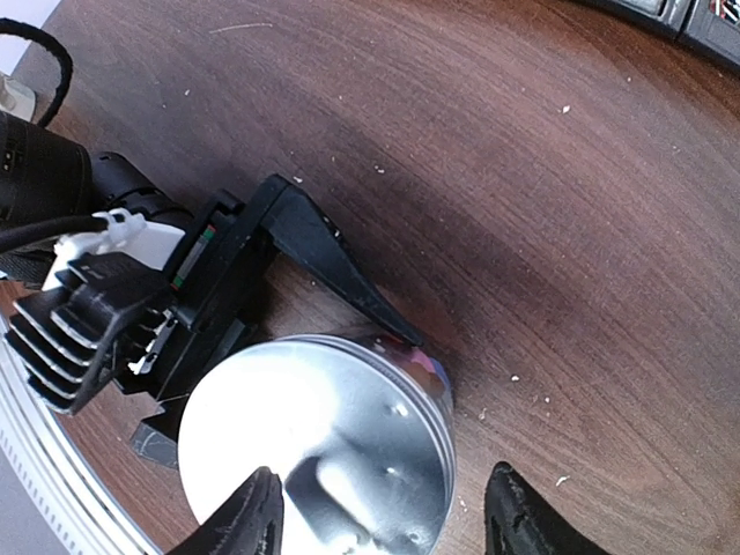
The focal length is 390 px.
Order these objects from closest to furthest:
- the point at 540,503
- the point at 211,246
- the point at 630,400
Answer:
the point at 540,503
the point at 211,246
the point at 630,400

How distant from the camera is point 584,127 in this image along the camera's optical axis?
18.9 cm

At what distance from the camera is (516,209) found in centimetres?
19.4

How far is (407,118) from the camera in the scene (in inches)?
8.20

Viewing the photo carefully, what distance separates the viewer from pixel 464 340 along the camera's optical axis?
0.636 ft

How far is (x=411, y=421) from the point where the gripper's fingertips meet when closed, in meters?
0.019

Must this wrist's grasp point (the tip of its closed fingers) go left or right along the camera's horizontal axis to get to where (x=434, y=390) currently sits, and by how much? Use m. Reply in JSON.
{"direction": "right", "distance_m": 0.019}

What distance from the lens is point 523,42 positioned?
199mm

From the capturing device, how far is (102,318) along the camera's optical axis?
0.071 meters

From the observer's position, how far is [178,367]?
0.162 metres

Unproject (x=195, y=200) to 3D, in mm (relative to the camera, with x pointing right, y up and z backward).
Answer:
(-115, 47, -230)

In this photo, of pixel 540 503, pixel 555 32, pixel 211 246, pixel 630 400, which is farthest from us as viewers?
pixel 555 32

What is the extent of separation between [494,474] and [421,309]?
0.393ft

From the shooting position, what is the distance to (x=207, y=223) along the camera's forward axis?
0.145m

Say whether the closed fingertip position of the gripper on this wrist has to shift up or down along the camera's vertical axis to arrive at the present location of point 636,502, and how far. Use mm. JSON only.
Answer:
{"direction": "down", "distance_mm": 78}

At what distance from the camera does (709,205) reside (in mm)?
171

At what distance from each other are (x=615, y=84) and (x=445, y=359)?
0.629 ft

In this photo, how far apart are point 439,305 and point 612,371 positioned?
0.332 feet

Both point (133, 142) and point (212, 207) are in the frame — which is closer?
point (212, 207)

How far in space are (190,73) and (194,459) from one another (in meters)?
0.261

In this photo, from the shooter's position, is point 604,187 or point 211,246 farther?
point 604,187

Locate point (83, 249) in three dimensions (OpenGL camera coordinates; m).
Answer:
(-0.079, 0.007, -0.086)

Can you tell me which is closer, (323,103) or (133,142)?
(323,103)

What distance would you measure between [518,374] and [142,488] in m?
0.269

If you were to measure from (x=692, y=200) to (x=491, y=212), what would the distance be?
0.414 feet

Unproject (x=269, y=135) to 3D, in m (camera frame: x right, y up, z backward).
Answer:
(-0.064, 0.085, -0.223)

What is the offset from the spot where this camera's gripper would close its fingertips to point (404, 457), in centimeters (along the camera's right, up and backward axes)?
(0.6, 0.7, -0.2)
